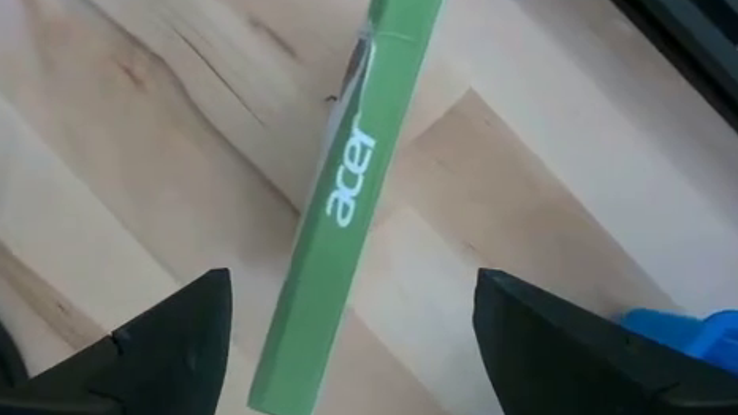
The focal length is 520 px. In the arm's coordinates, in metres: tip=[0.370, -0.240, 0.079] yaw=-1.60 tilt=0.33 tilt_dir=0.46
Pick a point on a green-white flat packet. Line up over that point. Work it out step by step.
Green-white flat packet: at (357, 181)
Spot straight below the gripper: (382, 240)
Gap right in the image: about -0.002 m
Gap up in the image: about 0.024 m
Image right, in the arm's axes = (cos(yaw), sin(yaw)) = (cos(-1.60), sin(-1.60)) = (-0.029, -1.000)
Image up, in the arm's axes = (-sin(yaw), cos(yaw)) = (1.000, -0.029)
Move = gap right * image right + gap up * image up = -0.002 * (-0.029, -1.000) + 0.024 * (1.000, -0.029) = (0.024, 0.001) m
Target = tip + move = (0.370, -0.240) + (0.024, 0.001) = (0.394, -0.239) m
Length of the move = sqrt(0.024^2 + 0.001^2) = 0.024 m
Already lined up (within 0.02 m)? 0.024 >= 0.02, so no
